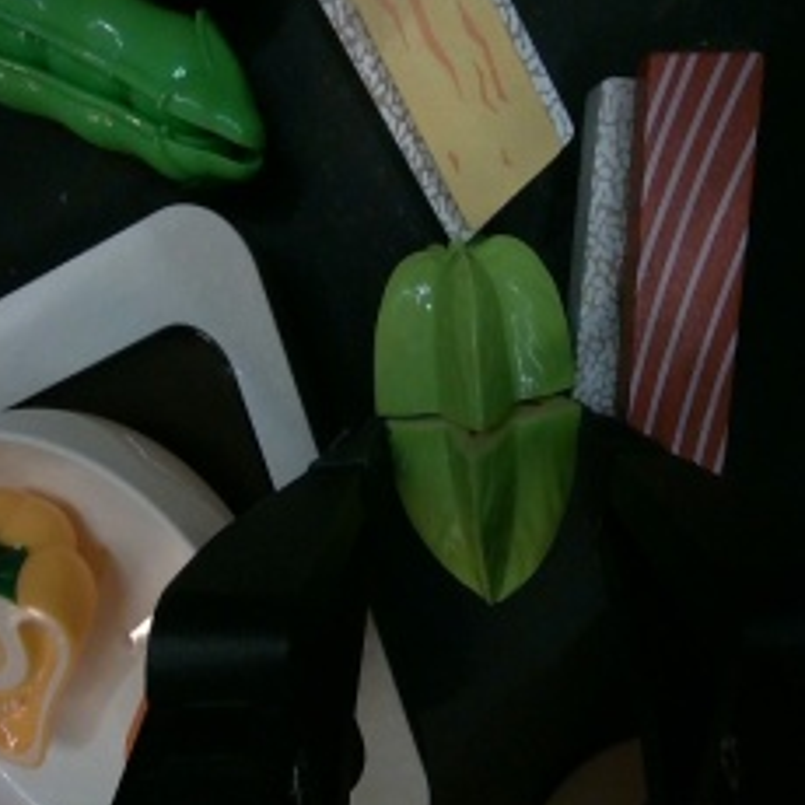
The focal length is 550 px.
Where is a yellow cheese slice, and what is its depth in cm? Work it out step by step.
Location: (425, 61)
Edge pixels: (369, 87), (513, 7)
Apparent span = √((513 - 369)² + (87 - 7)²) = 165 px
Actual span ≈ 3.5 cm
Distance = focal length × actual span / apparent span = 550 × 3.5 / 165 = 11.7 cm
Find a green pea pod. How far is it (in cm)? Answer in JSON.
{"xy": [110, 75], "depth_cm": 13.4}
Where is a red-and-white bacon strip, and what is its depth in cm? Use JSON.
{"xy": [684, 243], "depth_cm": 12.9}
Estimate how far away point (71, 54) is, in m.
0.133
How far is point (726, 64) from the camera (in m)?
0.122
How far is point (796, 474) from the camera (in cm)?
16.3
